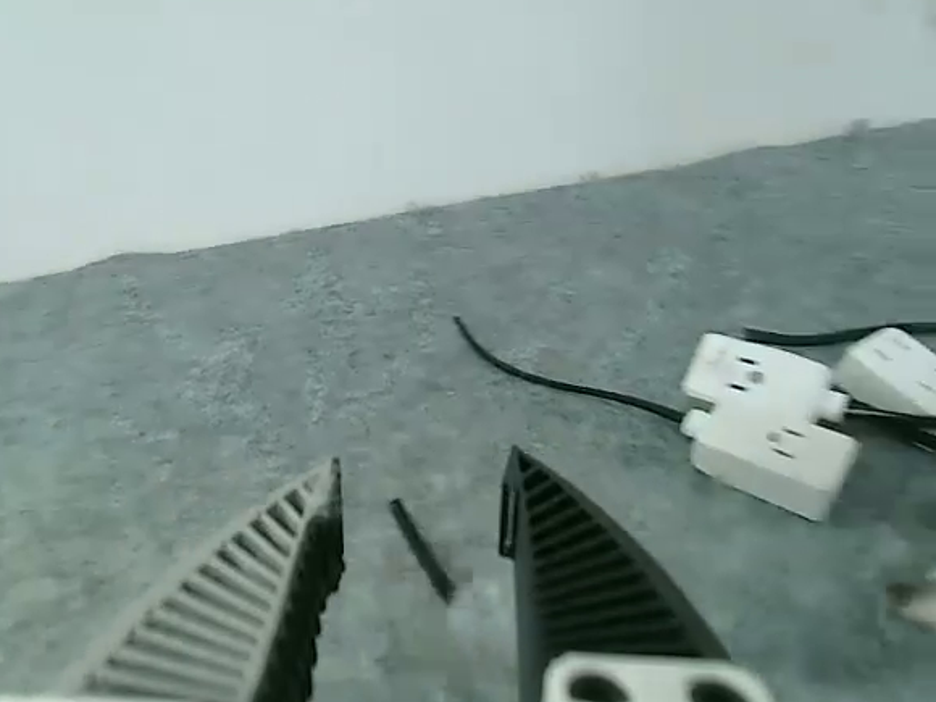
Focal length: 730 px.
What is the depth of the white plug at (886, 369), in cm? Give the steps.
Actual size: about 3.3 cm
Endpoints: (886, 330), (886, 409)
Size in the image = 409 - 330 = 79 px
Depth = focal length * actual size / size in the image = 730 * 3.3 / 79 = 30.5 cm
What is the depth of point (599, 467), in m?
0.284
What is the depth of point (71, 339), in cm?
38.9
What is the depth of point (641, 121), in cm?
45.4
